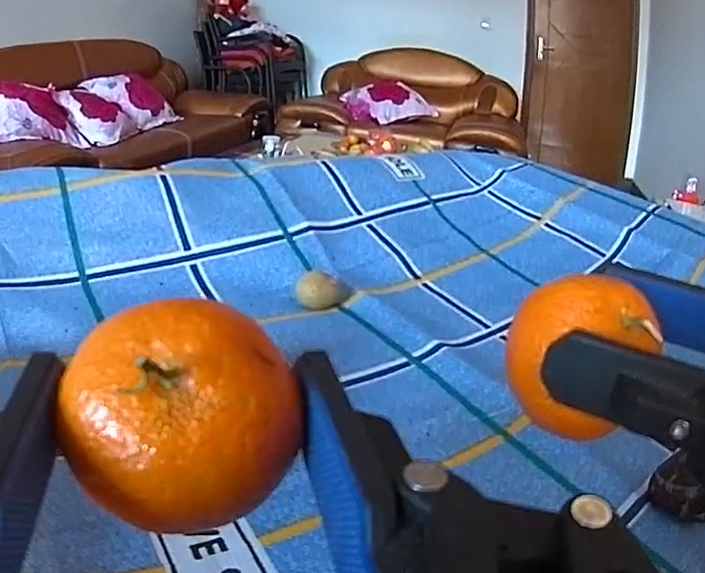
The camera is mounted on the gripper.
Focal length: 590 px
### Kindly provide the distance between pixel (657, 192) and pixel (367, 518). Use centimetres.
Close to 458.8 cm.

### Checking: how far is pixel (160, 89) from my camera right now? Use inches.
128.1 in.

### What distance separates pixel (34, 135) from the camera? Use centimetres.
I'd say 206.5 cm.

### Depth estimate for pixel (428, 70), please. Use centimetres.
Roughly 376.2 cm.

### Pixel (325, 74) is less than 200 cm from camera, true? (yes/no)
No

